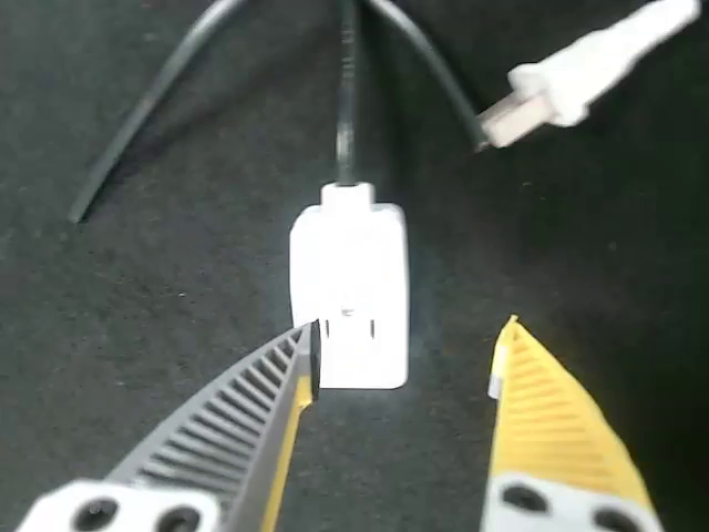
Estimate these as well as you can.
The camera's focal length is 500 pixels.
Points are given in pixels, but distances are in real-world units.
From the spot at pixel (516, 331), how far is the spot at pixel (643, 493)? Reply in plain English. -> The spot at pixel (516, 331) and the spot at pixel (643, 493) sit about 0.05 m from each other.
From the spot at pixel (337, 63), how far is the spot at pixel (134, 170)? Reply in plain English. -> The spot at pixel (337, 63) and the spot at pixel (134, 170) sit about 0.07 m from each other.
From the spot at pixel (439, 417), how far is the spot at pixel (125, 38)? Reply in plain English. -> The spot at pixel (439, 417) and the spot at pixel (125, 38) sit about 0.14 m from each other.
What's nearer the camera in this picture, the spot at pixel (439, 417) or the spot at pixel (289, 38)? Reply in plain English. -> In the depth comparison of the spot at pixel (439, 417) and the spot at pixel (289, 38), the closer one is the spot at pixel (289, 38).
Give me the depth of the spot at pixel (125, 38). Reply in plain English. -> The image puts the spot at pixel (125, 38) at a depth of 0.14 m.
